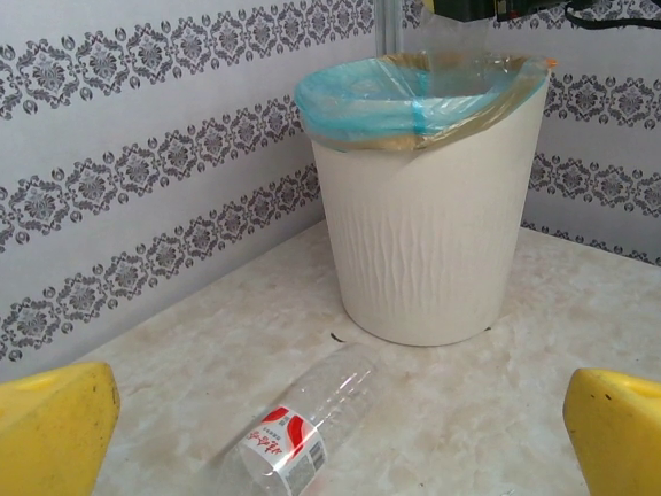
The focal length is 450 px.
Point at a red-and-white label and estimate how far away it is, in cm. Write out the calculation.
Position in the image: (289, 443)
Opposite edges: (263, 420), (315, 475)
Span in pixels = sqrt((315 - 263)^2 + (475 - 420)^2) = 76 px
Real span: about 6.4 cm
Distance = focal length * real span / span in pixels = 450 * 6.4 / 76 = 37.9 cm
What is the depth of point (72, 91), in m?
0.507
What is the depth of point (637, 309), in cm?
56.2
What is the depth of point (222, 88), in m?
0.646
